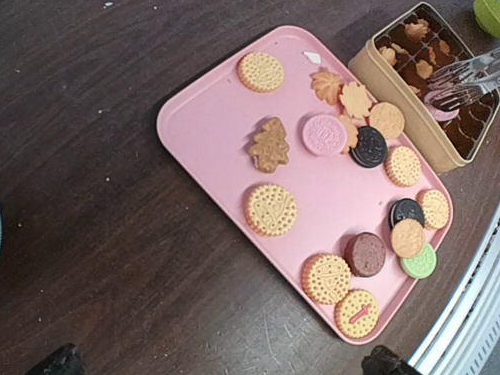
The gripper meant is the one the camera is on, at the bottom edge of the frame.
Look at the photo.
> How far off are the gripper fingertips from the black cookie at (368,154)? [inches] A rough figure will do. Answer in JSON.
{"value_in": 12}
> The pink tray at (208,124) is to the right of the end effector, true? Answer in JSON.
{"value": false}
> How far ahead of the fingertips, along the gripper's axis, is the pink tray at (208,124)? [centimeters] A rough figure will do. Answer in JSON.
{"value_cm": 25}
